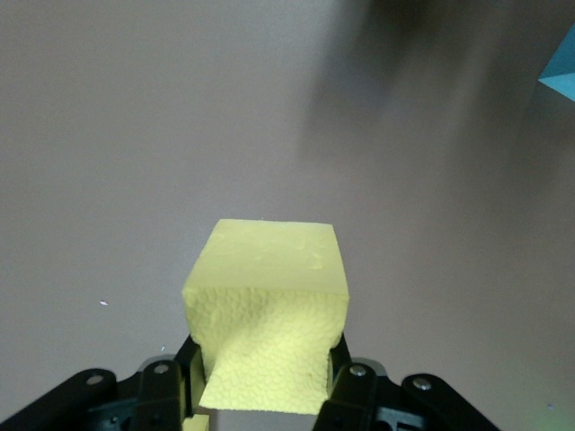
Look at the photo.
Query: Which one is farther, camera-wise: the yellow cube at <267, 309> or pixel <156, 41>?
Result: Looks like pixel <156, 41>.
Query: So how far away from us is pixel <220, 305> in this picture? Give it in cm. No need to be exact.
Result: Maybe 13 cm.
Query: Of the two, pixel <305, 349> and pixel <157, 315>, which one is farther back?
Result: It's pixel <157, 315>.
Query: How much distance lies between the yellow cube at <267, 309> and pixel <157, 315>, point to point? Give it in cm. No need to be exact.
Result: It comes to 34 cm.
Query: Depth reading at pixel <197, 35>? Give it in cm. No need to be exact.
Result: Maybe 33 cm.
